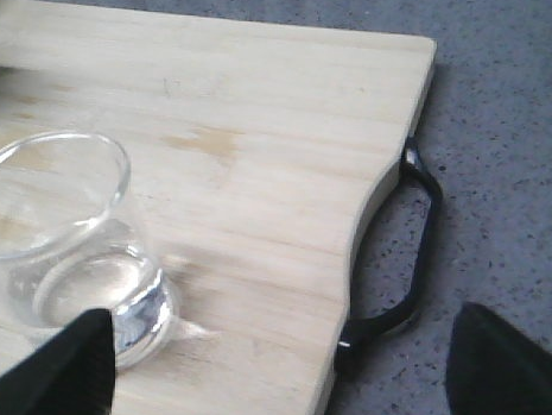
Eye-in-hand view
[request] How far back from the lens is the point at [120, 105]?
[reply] ~0.288 metres.
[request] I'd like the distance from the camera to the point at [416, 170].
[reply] ~0.241 metres.
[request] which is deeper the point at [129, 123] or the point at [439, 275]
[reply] The point at [129, 123].
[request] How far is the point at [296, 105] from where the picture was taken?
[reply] ~0.273 metres.
